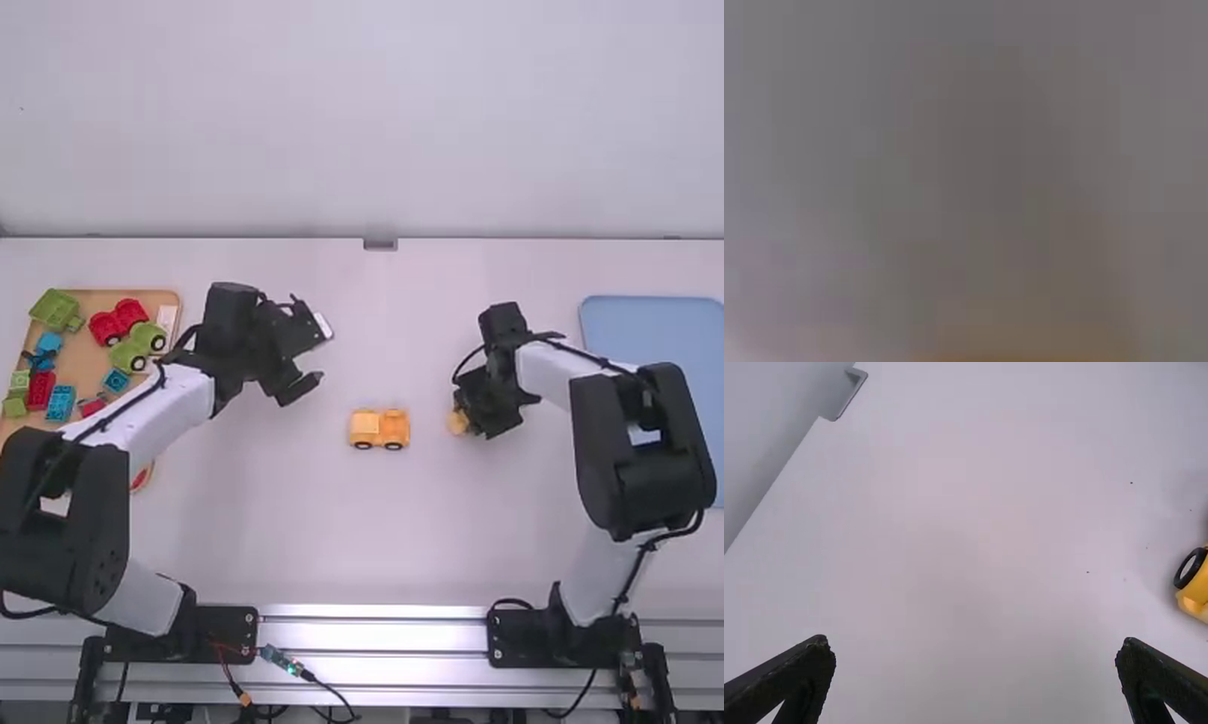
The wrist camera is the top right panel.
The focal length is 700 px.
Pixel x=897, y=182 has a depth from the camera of eight centimetres.
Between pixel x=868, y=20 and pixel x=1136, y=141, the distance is three centimetres.
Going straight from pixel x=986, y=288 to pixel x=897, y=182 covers two centimetres.
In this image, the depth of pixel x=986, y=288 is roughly nine centimetres.
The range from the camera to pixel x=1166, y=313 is eight centimetres.
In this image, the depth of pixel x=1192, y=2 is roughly six centimetres.
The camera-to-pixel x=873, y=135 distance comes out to eight centimetres.
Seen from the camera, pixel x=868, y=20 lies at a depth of seven centimetres.
